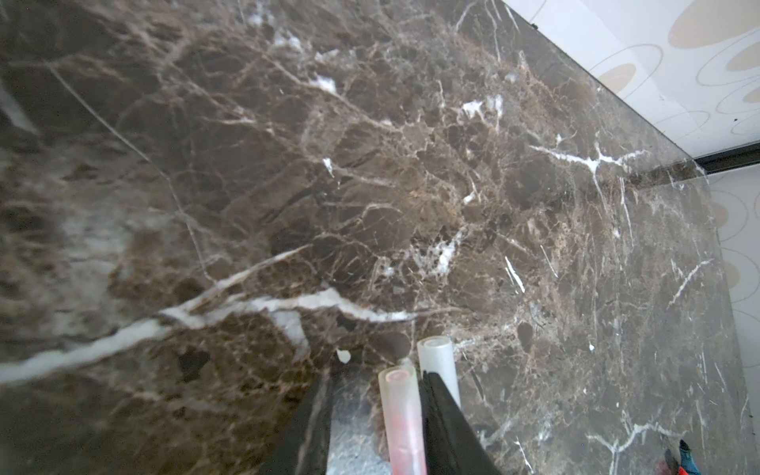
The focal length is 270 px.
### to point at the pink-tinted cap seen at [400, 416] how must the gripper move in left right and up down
0.4 inches to the right; 0.7 inches down.

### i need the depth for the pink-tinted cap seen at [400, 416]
Approx. 4.1 inches.

